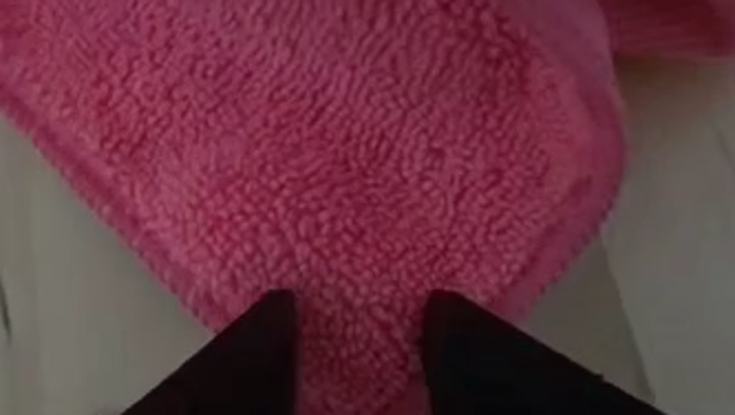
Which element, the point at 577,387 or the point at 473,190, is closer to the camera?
the point at 577,387

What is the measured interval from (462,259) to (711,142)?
46mm

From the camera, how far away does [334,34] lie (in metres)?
0.11

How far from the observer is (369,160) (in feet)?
0.36

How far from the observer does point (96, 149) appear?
0.11m

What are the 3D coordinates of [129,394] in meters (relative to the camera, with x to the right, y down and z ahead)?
(-0.036, 0.028, 0.104)

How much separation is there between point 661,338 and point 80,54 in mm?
101

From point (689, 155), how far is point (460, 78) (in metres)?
0.04

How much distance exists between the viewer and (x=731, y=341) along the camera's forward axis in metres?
0.11

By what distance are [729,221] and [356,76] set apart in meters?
0.06

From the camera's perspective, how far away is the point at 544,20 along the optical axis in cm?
10.7

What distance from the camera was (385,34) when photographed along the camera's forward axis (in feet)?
0.35

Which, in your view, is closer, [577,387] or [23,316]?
[577,387]

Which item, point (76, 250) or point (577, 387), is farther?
point (76, 250)

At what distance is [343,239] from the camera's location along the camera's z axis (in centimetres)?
10.7

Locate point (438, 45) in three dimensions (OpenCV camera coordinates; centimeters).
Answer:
(1.0, -2.4, 10.8)

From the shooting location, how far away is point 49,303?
0.11m

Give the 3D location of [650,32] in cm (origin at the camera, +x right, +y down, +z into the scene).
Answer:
(4.3, -2.7, 11.2)

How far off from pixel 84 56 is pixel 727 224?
10.5 centimetres

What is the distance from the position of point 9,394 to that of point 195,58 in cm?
5.9

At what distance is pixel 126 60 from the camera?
0.11 m
